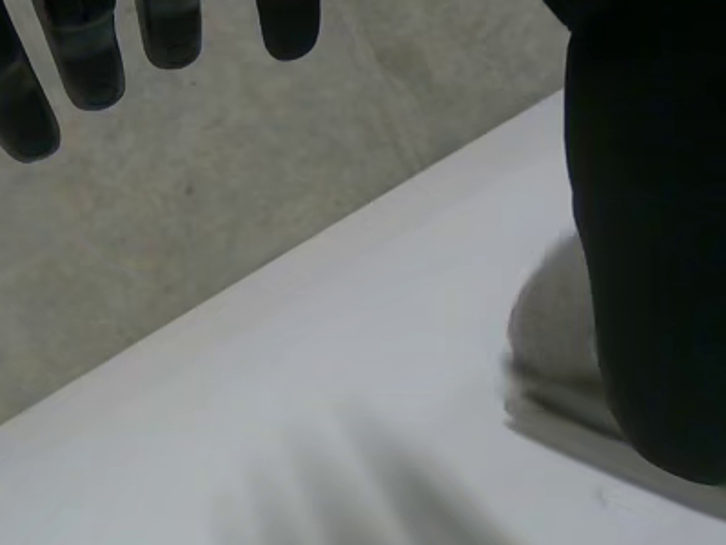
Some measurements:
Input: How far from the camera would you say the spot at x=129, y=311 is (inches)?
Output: 26 inches
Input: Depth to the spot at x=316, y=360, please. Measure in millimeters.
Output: 457 millimeters
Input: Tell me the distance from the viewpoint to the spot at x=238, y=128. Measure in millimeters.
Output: 670 millimeters
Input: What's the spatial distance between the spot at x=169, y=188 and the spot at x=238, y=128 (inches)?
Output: 3 inches
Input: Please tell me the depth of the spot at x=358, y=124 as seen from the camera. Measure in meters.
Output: 0.71 meters
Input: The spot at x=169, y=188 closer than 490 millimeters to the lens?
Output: No
